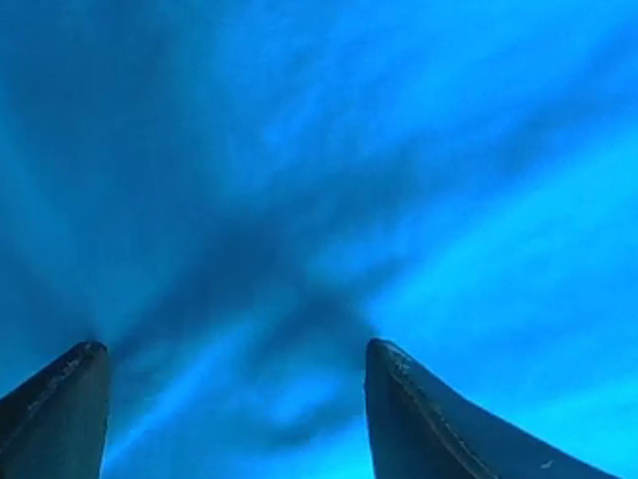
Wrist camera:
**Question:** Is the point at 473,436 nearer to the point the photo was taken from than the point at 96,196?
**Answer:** yes

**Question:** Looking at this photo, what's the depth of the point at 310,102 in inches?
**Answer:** 5.1

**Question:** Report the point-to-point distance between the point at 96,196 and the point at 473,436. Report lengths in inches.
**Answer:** 3.0

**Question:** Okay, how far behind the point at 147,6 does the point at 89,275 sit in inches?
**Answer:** 0.8

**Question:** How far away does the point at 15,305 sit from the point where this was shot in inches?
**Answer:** 5.4

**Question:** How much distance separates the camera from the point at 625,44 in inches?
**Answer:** 5.4

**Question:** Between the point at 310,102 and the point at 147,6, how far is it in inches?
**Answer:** 1.3

